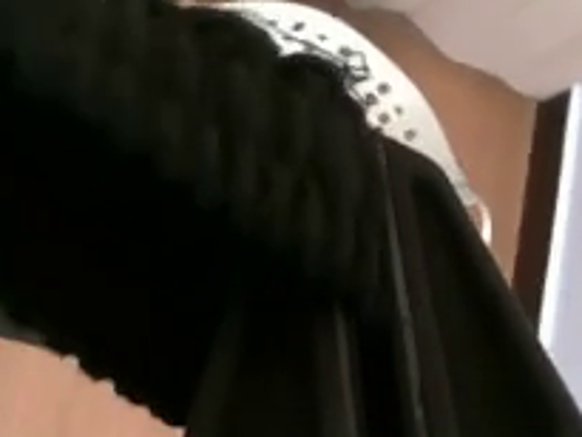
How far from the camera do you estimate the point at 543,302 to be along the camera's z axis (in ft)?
4.903

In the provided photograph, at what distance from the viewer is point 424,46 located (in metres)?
1.596

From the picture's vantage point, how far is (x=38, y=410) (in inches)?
48.70

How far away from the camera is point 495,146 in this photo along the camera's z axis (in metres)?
1.619

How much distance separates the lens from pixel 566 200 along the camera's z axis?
1.516 meters

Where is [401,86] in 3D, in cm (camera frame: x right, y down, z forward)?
(14.5, -16.9, 119.8)

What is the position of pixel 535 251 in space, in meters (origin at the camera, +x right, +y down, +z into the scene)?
(0.407, 0.054, 1.547)

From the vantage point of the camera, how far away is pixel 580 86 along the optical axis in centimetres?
157.0

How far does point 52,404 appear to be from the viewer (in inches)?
49.03

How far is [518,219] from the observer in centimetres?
160.4

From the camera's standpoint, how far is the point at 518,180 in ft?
5.313
